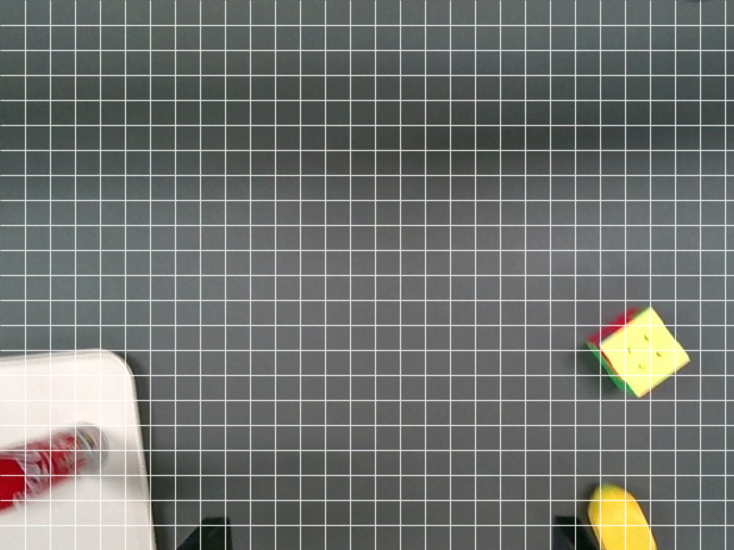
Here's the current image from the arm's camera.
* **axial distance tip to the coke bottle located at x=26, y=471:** 28.2 cm
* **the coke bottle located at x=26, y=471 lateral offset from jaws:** 32.0 cm to the left
